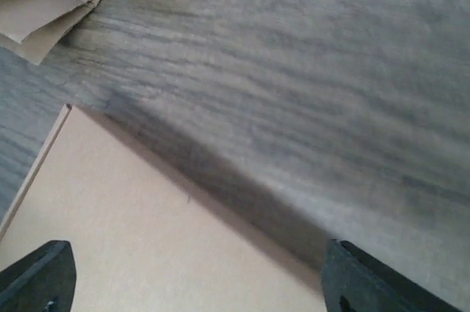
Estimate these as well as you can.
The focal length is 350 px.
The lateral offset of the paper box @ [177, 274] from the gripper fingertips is 9 mm to the left.
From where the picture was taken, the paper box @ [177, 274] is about 163 mm away.
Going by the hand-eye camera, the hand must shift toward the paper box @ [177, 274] down.
